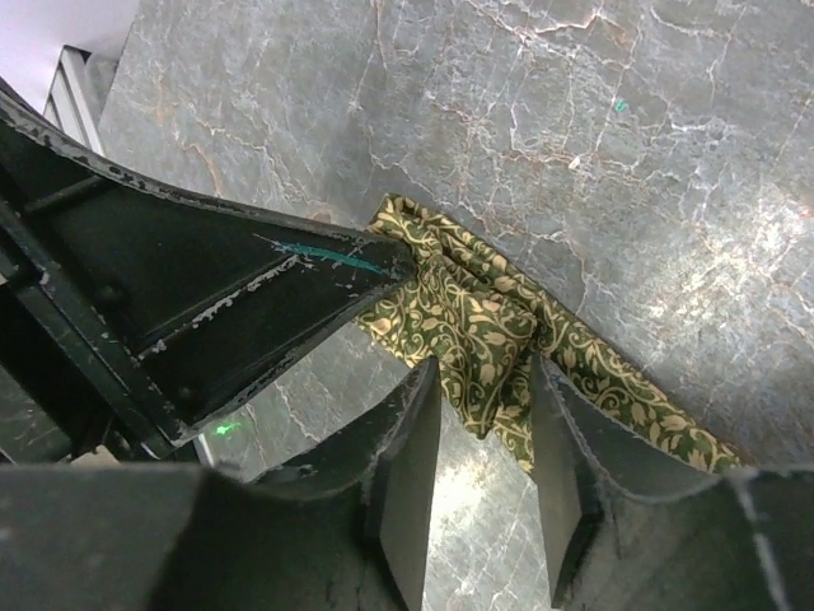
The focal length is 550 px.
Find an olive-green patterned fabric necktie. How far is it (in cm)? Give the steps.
Location: (472, 315)
Opposite edges: (472, 433), (573, 315)
Apparent size = √((573 - 472)² + (433 - 315)²) = 155 px
Real size ≈ 4.2 cm
Depth = focal length × real size / apparent size = 550 × 4.2 / 155 = 14.9 cm
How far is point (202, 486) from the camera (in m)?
0.033
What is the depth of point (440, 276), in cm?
16.7
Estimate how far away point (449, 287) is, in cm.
16.3
